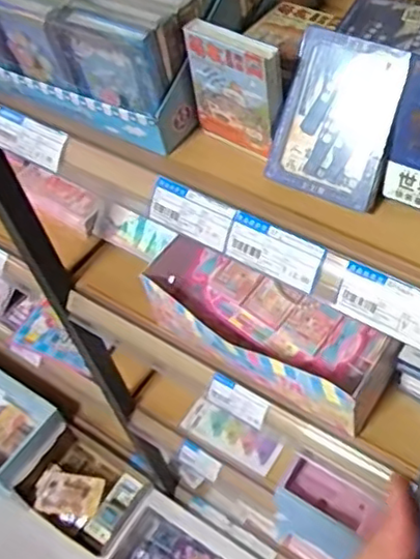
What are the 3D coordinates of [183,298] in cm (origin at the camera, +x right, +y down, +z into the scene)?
(-3.0, 1.9, 83.1)

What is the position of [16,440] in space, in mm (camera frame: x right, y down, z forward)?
(-421, 344, 1638)

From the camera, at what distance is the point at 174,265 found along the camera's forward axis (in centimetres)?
81.9

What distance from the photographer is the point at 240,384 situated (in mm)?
808

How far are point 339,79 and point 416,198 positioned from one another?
0.358 ft

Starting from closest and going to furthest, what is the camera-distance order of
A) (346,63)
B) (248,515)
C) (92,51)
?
(346,63) < (92,51) < (248,515)

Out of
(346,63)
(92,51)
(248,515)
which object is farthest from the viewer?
(248,515)

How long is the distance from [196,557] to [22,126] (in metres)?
1.149

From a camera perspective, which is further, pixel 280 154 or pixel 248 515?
pixel 248 515

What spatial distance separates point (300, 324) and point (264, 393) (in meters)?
0.090

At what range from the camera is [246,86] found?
1.593 feet

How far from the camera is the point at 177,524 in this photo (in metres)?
1.539

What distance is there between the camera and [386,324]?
458 millimetres

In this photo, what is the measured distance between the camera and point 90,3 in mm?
536

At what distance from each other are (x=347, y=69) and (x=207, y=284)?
395 millimetres

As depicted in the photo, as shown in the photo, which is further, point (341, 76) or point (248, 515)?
point (248, 515)

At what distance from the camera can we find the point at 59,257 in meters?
0.973

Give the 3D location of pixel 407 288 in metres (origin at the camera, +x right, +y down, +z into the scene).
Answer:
(0.139, 0.006, 0.450)

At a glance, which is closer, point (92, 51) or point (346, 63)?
point (346, 63)

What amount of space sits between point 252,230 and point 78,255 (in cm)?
54.8

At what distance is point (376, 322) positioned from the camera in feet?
1.515

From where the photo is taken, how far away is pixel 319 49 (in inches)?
18.70

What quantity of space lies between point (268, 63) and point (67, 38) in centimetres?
16.8
